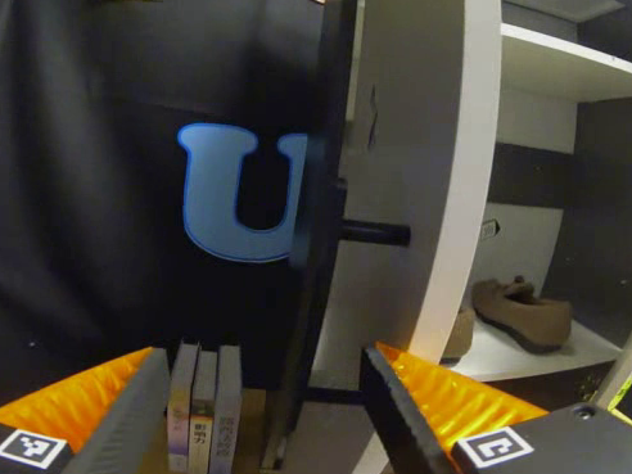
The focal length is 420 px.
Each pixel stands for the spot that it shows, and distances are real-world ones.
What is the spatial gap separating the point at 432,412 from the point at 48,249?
0.970m

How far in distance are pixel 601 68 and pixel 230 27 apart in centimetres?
79.7

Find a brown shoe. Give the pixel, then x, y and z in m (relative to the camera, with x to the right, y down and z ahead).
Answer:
(526, 311), at (0.304, 0.135, 0.536)

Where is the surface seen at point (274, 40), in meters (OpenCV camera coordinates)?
(-0.091, -0.528, 0.870)

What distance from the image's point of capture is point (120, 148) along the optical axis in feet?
2.742

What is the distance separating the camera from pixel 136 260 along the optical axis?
0.933 metres

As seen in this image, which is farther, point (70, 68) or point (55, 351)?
point (55, 351)

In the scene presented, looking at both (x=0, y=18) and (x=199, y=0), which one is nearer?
(x=0, y=18)

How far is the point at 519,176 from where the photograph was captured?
680mm

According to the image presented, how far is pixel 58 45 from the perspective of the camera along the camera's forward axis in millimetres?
688

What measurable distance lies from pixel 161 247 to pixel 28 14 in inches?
28.17

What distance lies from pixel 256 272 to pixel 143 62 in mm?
651

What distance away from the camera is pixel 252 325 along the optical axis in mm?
1087

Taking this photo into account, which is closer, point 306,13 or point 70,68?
point 70,68

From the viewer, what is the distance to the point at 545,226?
714mm

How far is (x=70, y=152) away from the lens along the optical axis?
77.0cm

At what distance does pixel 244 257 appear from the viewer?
102.5cm

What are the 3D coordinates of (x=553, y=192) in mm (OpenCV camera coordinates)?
(458, -73, 695)
